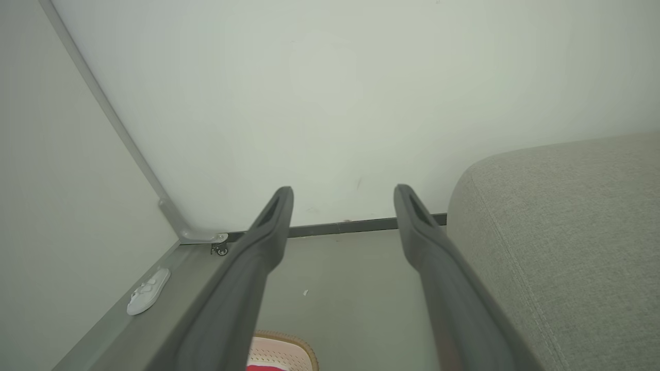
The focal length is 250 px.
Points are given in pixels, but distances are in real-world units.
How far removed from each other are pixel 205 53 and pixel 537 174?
74.6 centimetres

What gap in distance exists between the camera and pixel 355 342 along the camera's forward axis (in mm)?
570

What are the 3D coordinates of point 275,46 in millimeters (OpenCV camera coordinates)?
(-131, -327, 604)

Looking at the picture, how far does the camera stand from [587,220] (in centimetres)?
26.0

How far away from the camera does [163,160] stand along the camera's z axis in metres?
0.860

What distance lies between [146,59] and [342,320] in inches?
33.88

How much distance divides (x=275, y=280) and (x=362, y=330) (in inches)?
12.30

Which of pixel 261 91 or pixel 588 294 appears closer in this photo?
pixel 588 294

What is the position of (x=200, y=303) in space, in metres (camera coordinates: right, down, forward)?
(-0.032, 0.029, 0.062)

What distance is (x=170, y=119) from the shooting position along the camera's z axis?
0.770 meters

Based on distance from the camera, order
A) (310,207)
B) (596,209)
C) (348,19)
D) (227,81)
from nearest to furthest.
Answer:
(596,209) < (348,19) < (227,81) < (310,207)

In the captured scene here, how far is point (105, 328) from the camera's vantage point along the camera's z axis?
0.714 metres

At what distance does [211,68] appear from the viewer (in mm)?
662

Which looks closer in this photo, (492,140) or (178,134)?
(492,140)

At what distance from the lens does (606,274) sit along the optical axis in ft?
0.702

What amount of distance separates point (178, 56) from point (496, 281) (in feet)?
2.720

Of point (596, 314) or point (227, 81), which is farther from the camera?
point (227, 81)

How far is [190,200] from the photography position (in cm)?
93.9

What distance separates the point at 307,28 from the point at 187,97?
40.0cm

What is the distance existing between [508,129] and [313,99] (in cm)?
48.2

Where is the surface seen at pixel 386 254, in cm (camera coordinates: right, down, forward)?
(16.9, 21.3, 76.8)

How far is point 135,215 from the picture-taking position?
2.713ft

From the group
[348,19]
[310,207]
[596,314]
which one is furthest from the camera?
[310,207]
